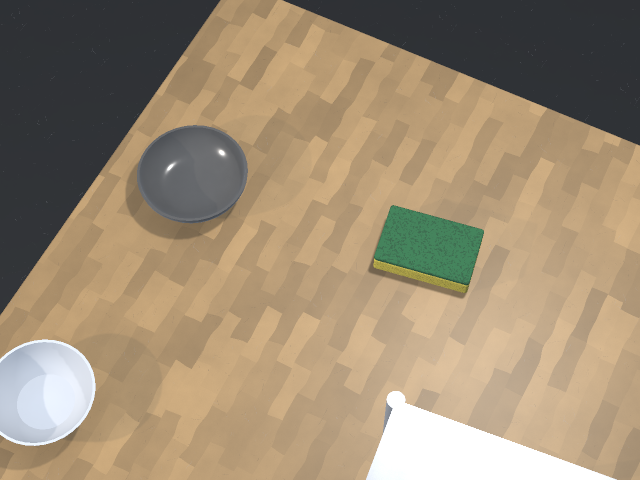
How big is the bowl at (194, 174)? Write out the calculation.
Real size ≈ 12.9 cm
Edges: (137, 174), (247, 174)
Apparent size = 247 - 137 = 110 px
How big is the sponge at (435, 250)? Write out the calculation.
Real size ≈ 11.1 cm
Edges: (381, 235), (475, 261)
Apparent size = sqrt((475 - 381)^2 + (261 - 235)^2) = 98 px
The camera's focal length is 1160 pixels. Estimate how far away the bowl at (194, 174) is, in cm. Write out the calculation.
Distance from the camera = focal length * real size / apparent size = 1160 * 12.9 / 110 = 136.0 cm
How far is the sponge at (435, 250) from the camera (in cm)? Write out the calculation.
Distance from the camera = focal length * real size / apparent size = 1160 * 11.1 / 98 = 131.4 cm
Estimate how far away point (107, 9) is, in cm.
262.4
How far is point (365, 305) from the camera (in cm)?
132.0
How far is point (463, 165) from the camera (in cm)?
140.3
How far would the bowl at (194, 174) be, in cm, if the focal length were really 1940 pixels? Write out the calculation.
Distance from the camera = focal length * real size / apparent size = 1940 * 12.9 / 110 = 227.5 cm
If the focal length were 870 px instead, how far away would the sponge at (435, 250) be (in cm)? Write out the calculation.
Distance from the camera = focal length * real size / apparent size = 870 * 11.1 / 98 = 98.5 cm
